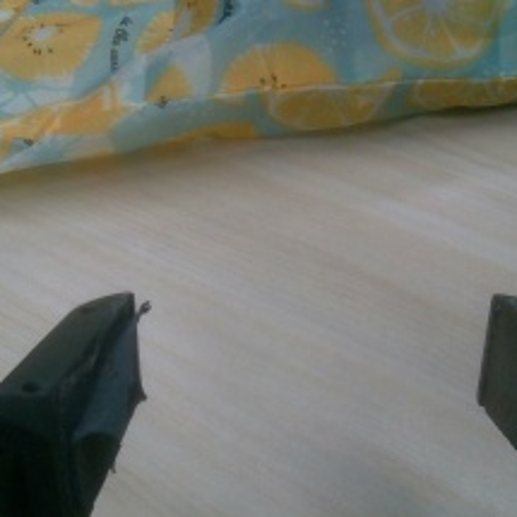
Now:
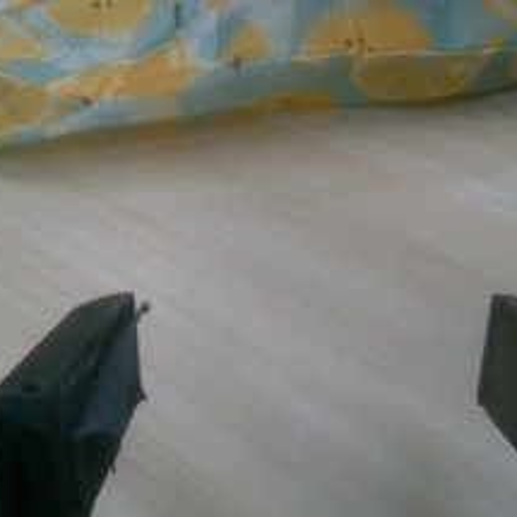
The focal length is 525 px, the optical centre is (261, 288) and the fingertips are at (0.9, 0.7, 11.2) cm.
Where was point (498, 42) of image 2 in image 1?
[397, 76]
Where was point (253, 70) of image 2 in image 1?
[178, 108]
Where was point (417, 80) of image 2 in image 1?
[329, 112]
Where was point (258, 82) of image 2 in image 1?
[184, 119]
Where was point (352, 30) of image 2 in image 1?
[265, 69]
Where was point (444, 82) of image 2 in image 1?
[354, 112]
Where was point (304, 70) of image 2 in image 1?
[225, 107]
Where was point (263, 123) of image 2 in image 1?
[194, 155]
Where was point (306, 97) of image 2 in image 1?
[231, 130]
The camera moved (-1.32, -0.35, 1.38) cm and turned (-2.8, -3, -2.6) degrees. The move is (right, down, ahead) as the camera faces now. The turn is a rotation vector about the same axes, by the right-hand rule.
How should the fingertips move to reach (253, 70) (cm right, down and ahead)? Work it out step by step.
Match in image 1: (178, 108)
Lens distortion: small
Corrected for the turn = (178, 108) rotated by (2.8, 3, 2.6) degrees = (214, 77)
Parallax in x = 214 - 253 = -39 px
Pixels from centre = 214 - 261 = -47 px
Depth = (focal length · move right - pixels from centre · move ahead) / parallax = (525 · (-1.32) - (-47) · 1.38) / (-39) = (-693 - (-64.86)) / (-39) = -628.14 / (-39) = 16.1 cm
Right of the camera = (x - centre x) · depth / focal length = (253 - 261) · 16.1 / 525 = -0.2 cm
Down from the camera = (y - centre y) · depth / focal length = (70 - 288) · 16.1 / 525 = -6.7 cm
From the fingertips = (right, down, depth) - fingertips = (-0.2, -6.7, 16.1) - (0.9, 0.7, 11.2) = (-1.1, -7.4, 4.9) cm
Is that point where the fingertips would close? no
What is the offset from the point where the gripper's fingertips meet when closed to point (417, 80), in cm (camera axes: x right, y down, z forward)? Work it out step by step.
Match in image 1: (329, 112)
Lens distortion: small
Corrected for the turn = (329, 112) rotated by (2.8, 3, 2.6) degrees = (367, 85)
Parallax in x = 367 - 417 = -50 px
Pixels from centre = 367 - 261 = 106 px
Depth = (focal length · move right - pixels from centre · move ahead) / parallax = (525 · (-1.32) - 106 · 1.38) / (-50) = (-693 - 146.28) / (-50) = -839.28 / (-50) = 16.8 cm
Right of the camera = (x - centre x) · depth / focal length = (417 - 261) · 16.8 / 525 = 5.0 cm
Down from the camera = (y - centre y) · depth / focal length = (80 - 288) · 16.8 / 525 = -6.7 cm
From the fingertips = (right, down, depth) - fingertips = (5.0, -6.7, 16.8) - (0.9, 0.7, 11.2) = (4.1, -7.4, 5.6) cm
Is that point where the fingertips would close? no
